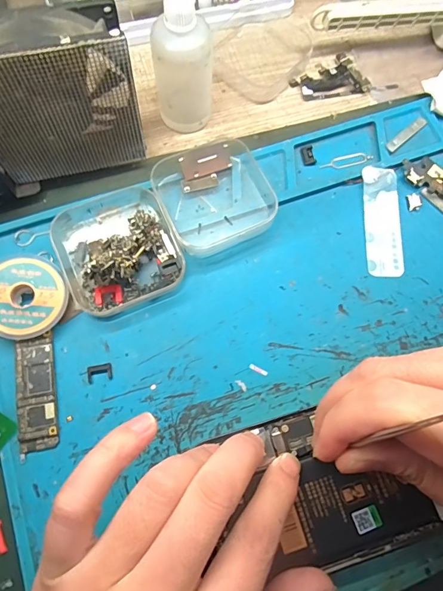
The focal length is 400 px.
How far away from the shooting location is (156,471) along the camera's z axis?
151 mm

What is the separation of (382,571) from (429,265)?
16.4 cm

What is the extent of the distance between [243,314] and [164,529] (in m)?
0.115

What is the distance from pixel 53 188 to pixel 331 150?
0.180 m

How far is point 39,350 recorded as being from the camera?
0.210 metres

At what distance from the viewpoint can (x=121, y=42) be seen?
0.176 metres

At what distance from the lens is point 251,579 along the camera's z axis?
5.66 inches

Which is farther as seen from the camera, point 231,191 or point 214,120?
point 214,120

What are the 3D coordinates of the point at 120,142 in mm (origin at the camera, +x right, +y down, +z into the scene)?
(-59, -90, 233)

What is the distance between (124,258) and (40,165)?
0.273 feet

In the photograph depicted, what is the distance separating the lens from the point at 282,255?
23.8 centimetres

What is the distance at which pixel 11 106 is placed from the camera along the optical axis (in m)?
0.189

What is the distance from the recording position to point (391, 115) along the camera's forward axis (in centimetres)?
26.9

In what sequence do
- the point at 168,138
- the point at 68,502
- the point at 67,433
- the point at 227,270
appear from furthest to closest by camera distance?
the point at 168,138 > the point at 227,270 > the point at 67,433 > the point at 68,502

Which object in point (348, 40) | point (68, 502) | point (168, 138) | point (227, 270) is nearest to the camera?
point (68, 502)

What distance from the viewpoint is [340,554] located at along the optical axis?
18.4 centimetres

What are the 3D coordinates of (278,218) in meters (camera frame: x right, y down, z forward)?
(0.035, -0.047, 0.243)

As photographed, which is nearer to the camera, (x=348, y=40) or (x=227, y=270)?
(x=227, y=270)

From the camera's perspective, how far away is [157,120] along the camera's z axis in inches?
10.59

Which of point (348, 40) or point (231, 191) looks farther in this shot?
point (348, 40)

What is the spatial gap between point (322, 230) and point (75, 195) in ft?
0.511

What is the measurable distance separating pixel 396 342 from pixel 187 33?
202 mm

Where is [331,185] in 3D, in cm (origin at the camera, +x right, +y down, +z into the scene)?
(6.9, -6.9, 24.9)
